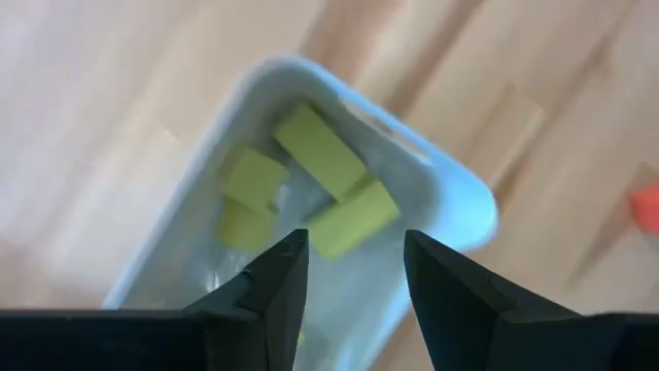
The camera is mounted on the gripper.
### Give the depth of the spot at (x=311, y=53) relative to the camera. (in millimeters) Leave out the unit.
216

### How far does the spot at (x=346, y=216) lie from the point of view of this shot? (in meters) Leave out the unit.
0.212

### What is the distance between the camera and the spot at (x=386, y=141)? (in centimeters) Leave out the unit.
23.2

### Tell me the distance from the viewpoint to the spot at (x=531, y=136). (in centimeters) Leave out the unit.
24.6

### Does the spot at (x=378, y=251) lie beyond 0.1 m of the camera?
Yes.

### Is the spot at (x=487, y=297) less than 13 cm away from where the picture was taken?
Yes.

